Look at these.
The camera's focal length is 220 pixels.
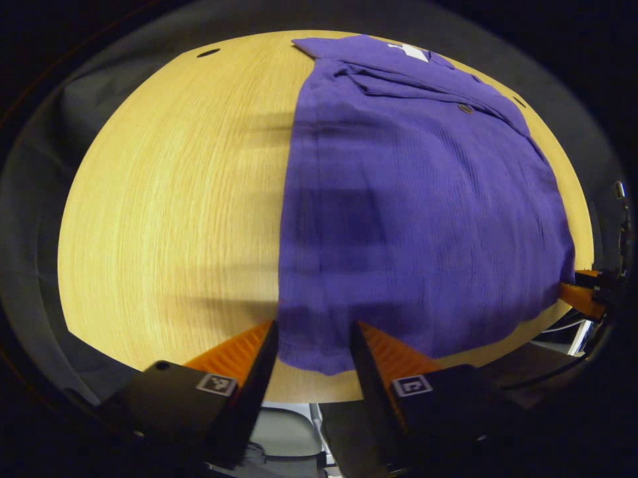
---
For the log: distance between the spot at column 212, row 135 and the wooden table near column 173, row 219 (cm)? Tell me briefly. Looks like 10.6 centimetres.
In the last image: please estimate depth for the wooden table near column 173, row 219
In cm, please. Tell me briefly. Roughly 15.5 centimetres.
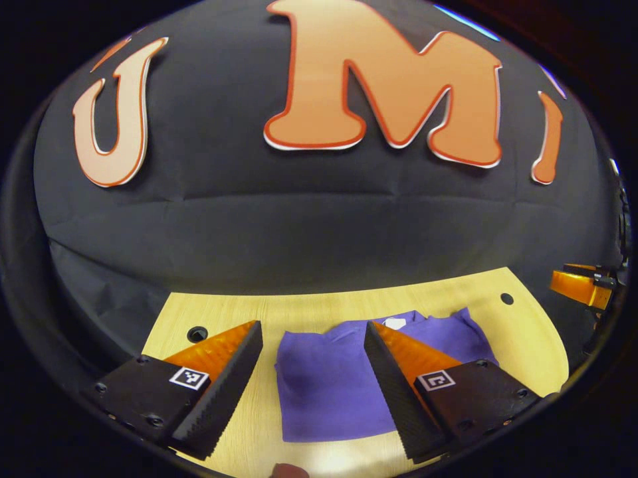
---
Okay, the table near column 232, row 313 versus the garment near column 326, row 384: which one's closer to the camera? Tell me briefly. Closer: the garment
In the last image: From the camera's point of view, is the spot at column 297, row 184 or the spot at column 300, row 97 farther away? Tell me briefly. It would be the spot at column 297, row 184.
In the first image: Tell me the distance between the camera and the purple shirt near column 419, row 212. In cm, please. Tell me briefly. 15.2 centimetres or so.
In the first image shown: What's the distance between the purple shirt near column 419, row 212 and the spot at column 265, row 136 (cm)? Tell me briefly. I get 15.4 centimetres.
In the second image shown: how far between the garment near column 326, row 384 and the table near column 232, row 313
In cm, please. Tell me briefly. roughly 30.5 centimetres
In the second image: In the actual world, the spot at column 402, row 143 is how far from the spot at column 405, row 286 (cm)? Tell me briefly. That's roughly 44.0 centimetres.
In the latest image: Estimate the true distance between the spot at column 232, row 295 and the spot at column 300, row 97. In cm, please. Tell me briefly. I'd say 52.4 centimetres.
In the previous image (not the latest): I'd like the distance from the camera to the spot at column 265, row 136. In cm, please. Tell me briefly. The depth is 17.2 centimetres.
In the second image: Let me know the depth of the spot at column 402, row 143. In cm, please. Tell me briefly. About 24.6 centimetres.
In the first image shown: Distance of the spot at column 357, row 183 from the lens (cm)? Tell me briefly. I'd say 15.8 centimetres.
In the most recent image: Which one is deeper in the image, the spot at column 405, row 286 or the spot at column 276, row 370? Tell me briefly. The spot at column 405, row 286.
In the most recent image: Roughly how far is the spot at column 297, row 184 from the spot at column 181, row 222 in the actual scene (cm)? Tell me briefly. About 23.2 centimetres apart.
